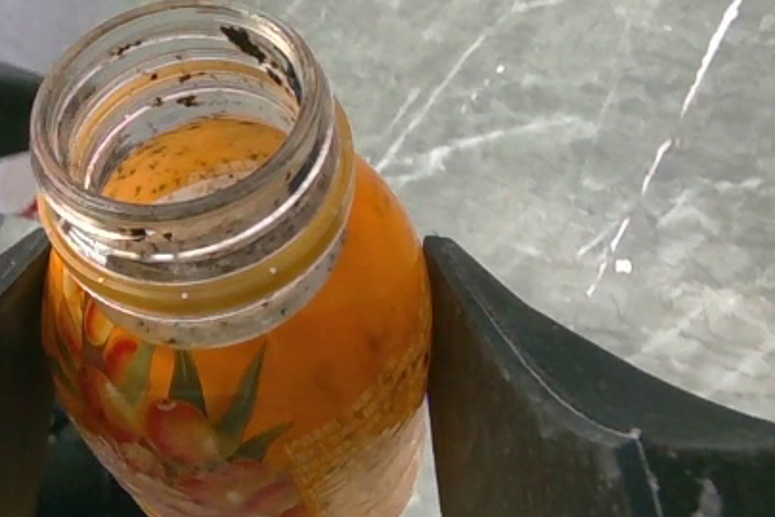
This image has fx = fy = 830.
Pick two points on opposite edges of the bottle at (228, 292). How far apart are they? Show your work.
Physical span ≈ 5.5 cm
Opposite edges: (45, 305), (427, 279)
Apparent span = √((427 − 45)² + (305 − 279)²) = 383 px
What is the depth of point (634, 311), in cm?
38.1
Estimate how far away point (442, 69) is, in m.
0.485
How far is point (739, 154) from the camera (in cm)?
36.9
